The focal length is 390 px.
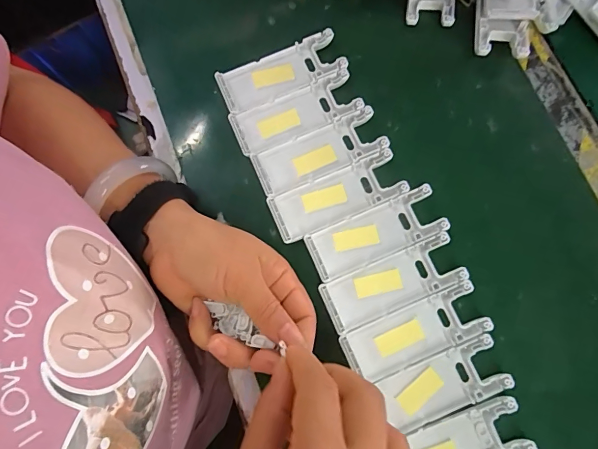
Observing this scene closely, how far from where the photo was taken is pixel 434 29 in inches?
13.74

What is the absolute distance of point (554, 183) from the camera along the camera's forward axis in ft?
1.03

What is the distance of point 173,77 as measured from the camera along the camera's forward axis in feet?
1.12

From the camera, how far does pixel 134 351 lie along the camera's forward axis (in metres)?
0.22

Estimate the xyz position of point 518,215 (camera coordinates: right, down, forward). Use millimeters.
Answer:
(172, -7, 308)

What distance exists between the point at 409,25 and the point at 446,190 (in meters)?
0.15

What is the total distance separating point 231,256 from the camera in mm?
244

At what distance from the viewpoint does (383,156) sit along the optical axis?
1.021 feet

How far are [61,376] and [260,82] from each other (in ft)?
0.85

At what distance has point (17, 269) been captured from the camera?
0.18 m

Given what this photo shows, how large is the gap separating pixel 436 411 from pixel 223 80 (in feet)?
0.99

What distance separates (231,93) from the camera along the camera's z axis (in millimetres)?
331

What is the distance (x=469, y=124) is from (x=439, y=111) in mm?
27

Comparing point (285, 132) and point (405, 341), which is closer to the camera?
point (405, 341)

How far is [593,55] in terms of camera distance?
346mm

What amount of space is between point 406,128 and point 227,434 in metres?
0.43

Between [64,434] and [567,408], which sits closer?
[64,434]

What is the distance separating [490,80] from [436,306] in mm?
197

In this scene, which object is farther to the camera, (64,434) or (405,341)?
(405,341)

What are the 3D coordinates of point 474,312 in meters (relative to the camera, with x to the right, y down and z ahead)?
(0.132, 0.066, 0.295)

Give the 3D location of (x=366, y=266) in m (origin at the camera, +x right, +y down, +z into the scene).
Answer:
(0.052, 0.032, 0.301)

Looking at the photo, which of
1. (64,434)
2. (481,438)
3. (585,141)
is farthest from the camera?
(585,141)

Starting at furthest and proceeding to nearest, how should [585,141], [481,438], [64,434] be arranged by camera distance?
[585,141]
[481,438]
[64,434]
